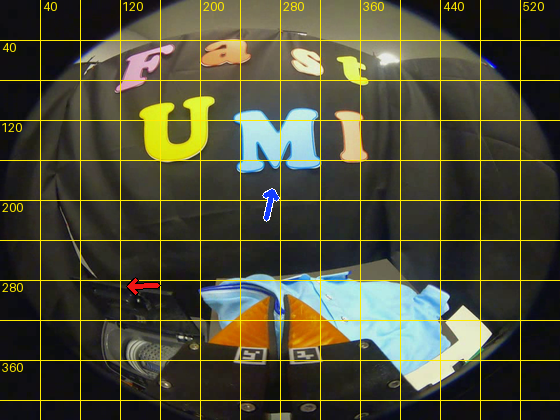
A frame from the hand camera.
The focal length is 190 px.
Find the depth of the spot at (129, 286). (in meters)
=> 0.286
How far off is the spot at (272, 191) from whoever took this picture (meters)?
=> 0.832
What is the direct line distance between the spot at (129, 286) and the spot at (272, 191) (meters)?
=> 0.681
